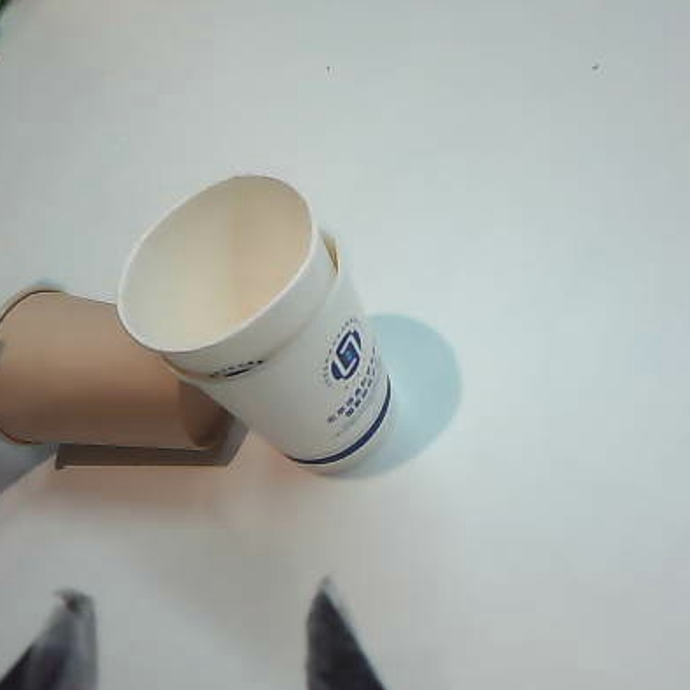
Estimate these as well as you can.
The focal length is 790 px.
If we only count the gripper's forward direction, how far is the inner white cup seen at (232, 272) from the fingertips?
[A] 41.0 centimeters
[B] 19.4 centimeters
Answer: B
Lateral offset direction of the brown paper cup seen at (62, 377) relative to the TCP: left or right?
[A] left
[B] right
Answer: A
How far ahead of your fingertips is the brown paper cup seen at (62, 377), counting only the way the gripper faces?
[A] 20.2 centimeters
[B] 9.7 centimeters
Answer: A
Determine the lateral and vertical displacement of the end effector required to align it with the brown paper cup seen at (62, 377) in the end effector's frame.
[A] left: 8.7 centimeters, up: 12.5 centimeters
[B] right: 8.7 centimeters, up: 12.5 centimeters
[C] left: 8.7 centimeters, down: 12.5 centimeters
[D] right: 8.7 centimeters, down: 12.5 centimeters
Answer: C
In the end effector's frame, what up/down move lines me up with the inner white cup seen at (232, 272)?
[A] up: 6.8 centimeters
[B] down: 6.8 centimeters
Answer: B
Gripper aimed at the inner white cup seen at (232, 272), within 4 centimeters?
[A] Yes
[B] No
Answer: B
